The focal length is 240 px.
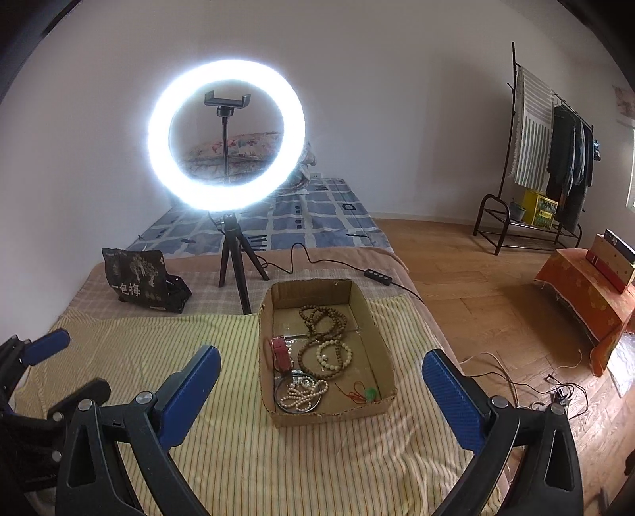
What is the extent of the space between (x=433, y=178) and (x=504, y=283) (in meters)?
0.98

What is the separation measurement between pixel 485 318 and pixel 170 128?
4.130ft

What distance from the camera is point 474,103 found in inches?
49.81

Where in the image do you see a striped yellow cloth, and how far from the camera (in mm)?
(238, 457), 243 mm

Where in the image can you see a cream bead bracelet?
(335, 355)

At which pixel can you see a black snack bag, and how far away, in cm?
[145,280], 43.4 cm

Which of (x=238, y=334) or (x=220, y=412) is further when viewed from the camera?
(x=238, y=334)

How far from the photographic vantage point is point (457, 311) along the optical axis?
37.97 inches

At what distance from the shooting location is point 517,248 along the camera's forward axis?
1.54 m

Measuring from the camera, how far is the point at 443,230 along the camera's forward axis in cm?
173.1

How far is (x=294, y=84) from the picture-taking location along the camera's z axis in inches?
49.32

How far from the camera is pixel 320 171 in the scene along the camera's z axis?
1620 mm

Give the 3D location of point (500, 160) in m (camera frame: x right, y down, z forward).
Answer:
(1.571, -1.007, 1.513)

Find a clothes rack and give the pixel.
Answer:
(556, 159)

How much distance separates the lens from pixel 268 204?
109.8 centimetres

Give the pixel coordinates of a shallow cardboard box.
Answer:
[357,292]

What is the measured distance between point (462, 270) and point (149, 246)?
5.087 feet

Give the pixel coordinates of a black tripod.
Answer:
(226, 135)

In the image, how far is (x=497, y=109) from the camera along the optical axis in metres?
1.26

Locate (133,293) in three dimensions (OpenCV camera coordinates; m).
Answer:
(-0.435, 0.041, 0.448)

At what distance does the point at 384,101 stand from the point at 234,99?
1525mm

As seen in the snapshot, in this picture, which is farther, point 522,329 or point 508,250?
point 508,250

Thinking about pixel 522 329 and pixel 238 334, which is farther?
pixel 522 329
